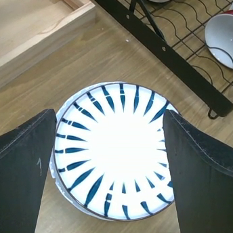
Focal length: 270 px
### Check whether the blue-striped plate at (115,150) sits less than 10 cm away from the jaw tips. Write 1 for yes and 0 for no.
0

